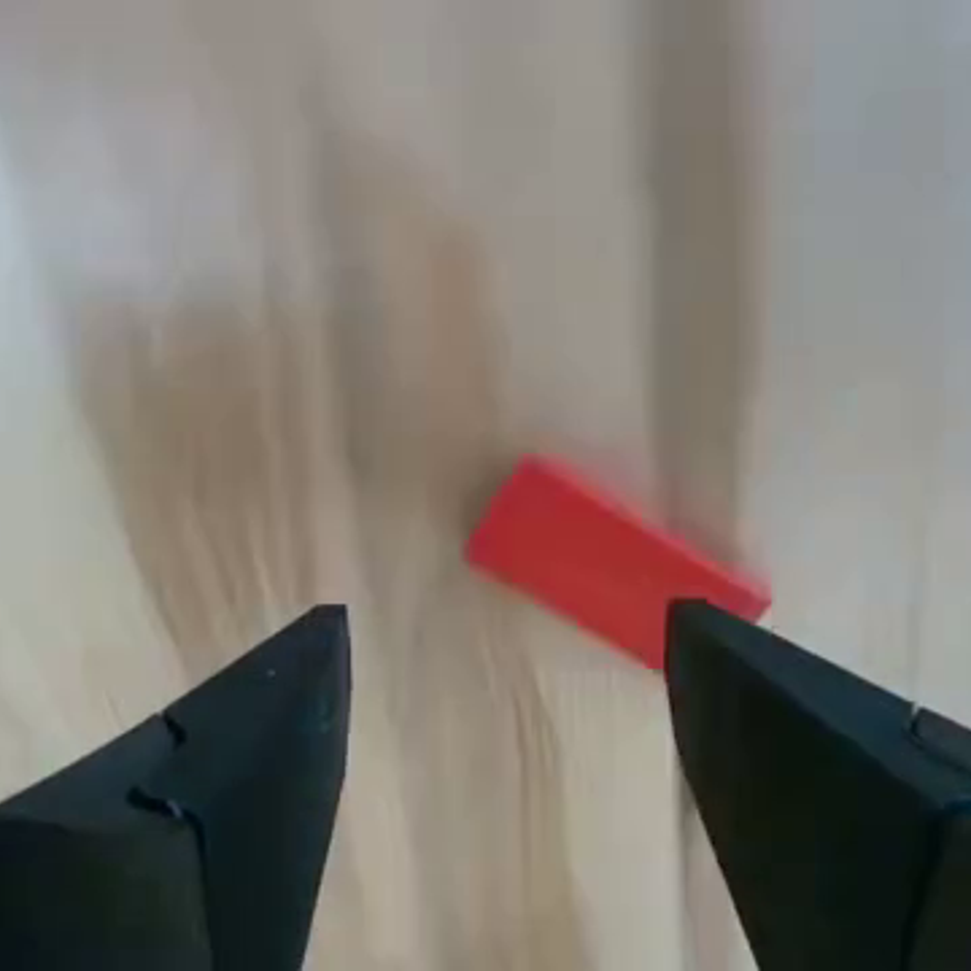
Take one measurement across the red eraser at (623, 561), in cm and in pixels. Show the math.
Physical size ≈ 2.0 cm
Opposite edges: (586, 626), (646, 523)
Size in the image = √((646 − 586)² + (626 − 523)²) = 119 px
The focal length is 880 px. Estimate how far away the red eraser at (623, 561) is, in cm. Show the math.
Distance = focal length × physical size ÷ size in the image = 880 × 2.0 ÷ 119 = 14.8 cm
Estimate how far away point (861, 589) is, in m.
0.145
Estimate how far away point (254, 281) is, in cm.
12.7
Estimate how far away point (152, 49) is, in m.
0.117
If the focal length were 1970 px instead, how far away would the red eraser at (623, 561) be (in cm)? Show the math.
Distance = focal length × physical size ÷ size in the image = 1970 × 2.0 ÷ 119 = 33.1 cm
